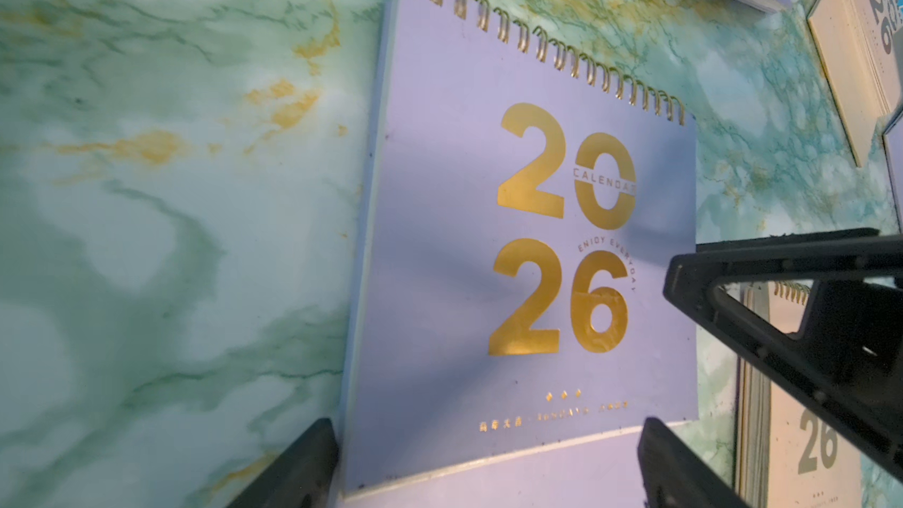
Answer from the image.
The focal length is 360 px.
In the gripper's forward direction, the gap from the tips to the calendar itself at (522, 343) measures 3.3 cm.
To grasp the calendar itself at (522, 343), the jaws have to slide right.
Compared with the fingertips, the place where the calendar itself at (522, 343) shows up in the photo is higher.
